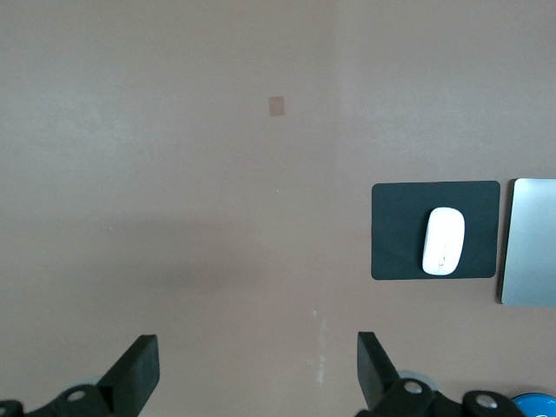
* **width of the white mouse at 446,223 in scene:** 5.9 cm
